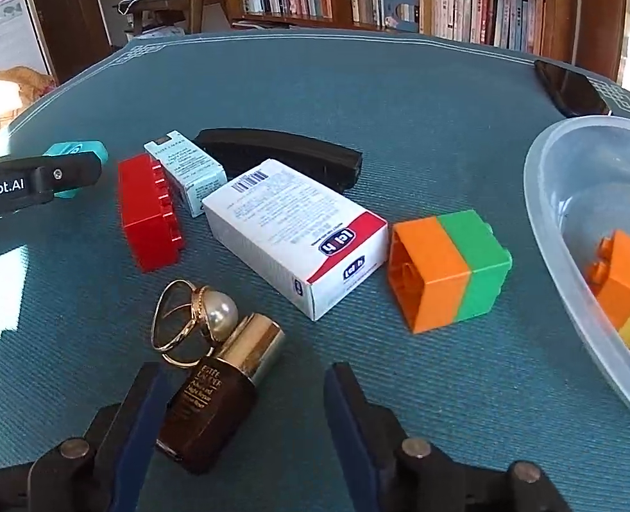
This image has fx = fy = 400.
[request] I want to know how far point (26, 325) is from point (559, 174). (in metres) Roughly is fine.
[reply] 0.29 metres or so.
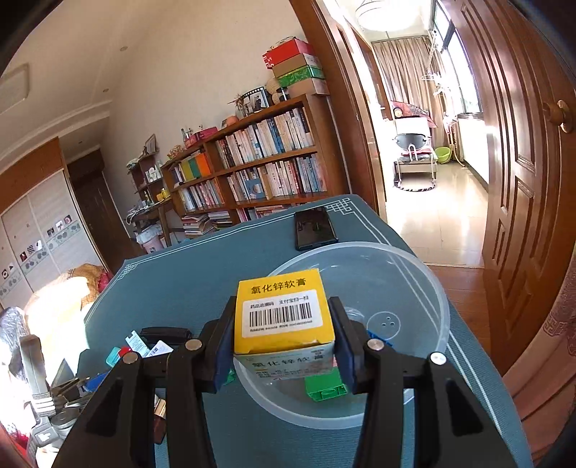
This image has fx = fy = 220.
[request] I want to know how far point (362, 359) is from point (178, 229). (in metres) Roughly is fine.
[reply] 2.36 metres or so.
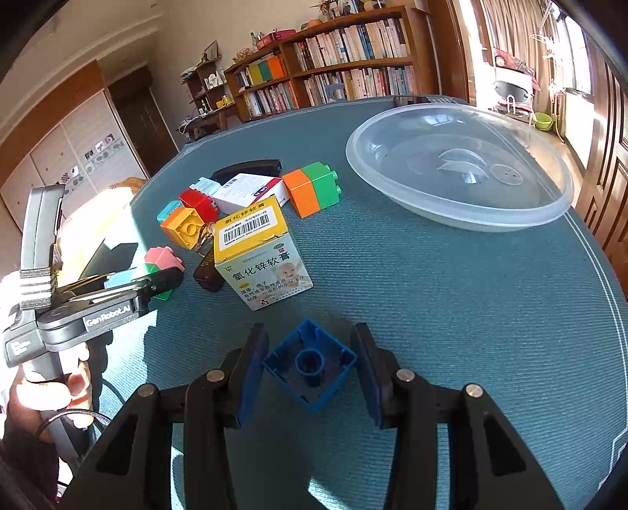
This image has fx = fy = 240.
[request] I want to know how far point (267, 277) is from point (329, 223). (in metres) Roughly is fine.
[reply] 0.08 metres or so.
